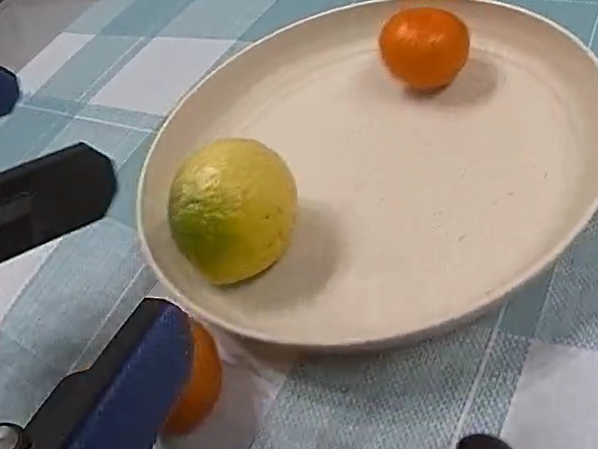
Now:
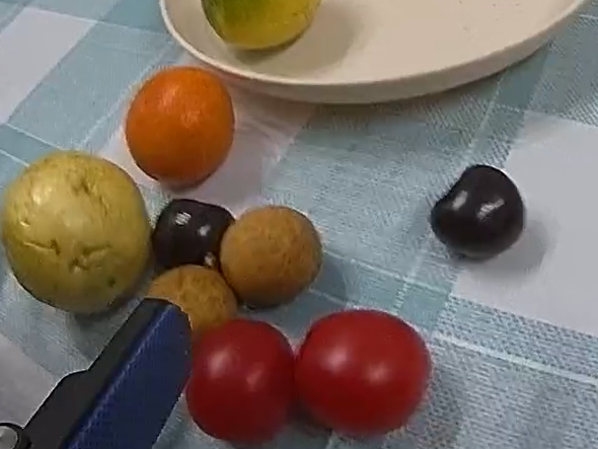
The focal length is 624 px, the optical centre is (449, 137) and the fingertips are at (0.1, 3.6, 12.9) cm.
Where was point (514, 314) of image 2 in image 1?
out of view
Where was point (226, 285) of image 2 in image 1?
out of view
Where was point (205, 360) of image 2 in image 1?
out of view
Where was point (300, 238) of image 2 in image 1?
out of view
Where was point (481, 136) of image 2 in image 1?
[484, 375]
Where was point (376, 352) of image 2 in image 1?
out of view
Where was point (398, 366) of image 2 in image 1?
out of view
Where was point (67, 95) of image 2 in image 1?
[55, 303]
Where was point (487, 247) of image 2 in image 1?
out of view
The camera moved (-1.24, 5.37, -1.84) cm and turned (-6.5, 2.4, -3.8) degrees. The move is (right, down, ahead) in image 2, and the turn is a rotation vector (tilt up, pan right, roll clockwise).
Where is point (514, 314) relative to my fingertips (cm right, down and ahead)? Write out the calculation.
Same point in image 1: out of view, so can't triangulate
Depth ≈ 16.6 cm
Right of the camera ≈ 1.8 cm
Down from the camera ≈ 4.9 cm
From the fingertips = (right, down, depth) − fingertips = (1.8, 4.9, 16.6) − (0.1, 3.6, 12.9) = (1.7, 1.3, 3.7) cm
Would closing now pinch that exact spot? no
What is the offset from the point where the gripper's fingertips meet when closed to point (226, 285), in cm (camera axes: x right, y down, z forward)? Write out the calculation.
Same point in image 1: out of view, so can't triangulate
Depth ≈ 15.8 cm
Right of the camera ≈ -6.1 cm
Down from the camera ≈ 4.0 cm
From the fingertips = (right, down, depth) − fingertips = (-6.1, 4.0, 15.8) − (0.1, 3.6, 12.9) = (-6.2, 0.4, 2.9) cm
Would closing now pinch that exact spot? no
